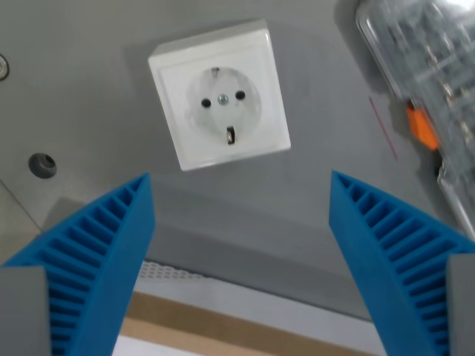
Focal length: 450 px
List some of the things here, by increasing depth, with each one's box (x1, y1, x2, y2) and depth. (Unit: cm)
white power socket: [148, 20, 290, 171]; 24.0 cm
clear plastic case: [356, 0, 475, 240]; 24.6 cm
orange plastic part: [407, 107, 440, 151]; 26.2 cm

